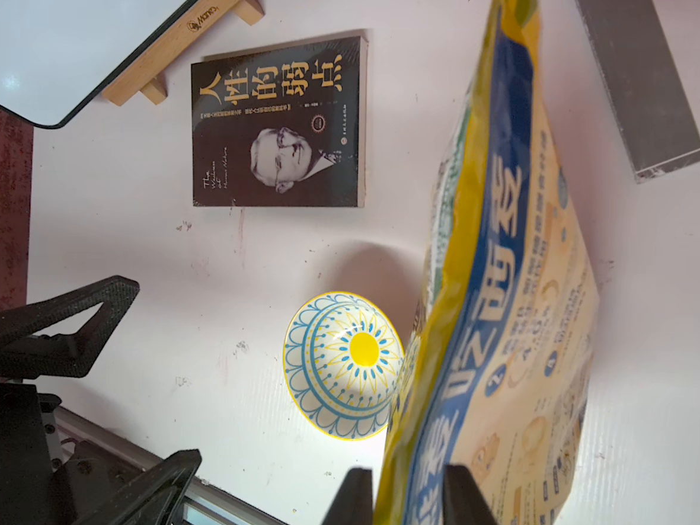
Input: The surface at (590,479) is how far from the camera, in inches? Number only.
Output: 12.0
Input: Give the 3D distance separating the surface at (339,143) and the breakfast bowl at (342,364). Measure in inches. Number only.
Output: 7.8
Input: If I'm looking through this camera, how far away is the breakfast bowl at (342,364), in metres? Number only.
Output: 0.397
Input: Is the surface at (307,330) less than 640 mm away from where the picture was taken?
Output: Yes.
